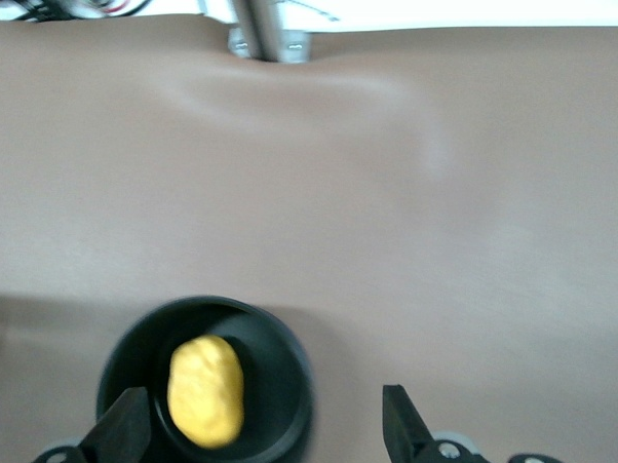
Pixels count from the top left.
1. Is the pot located at (x=279, y=412) on the gripper's line, within 5 cm? Answer yes or no.
no
2. How far is the pot located at (x=279, y=412) in front of your fingers, counting only the gripper's forward direction?
approximately 19 cm
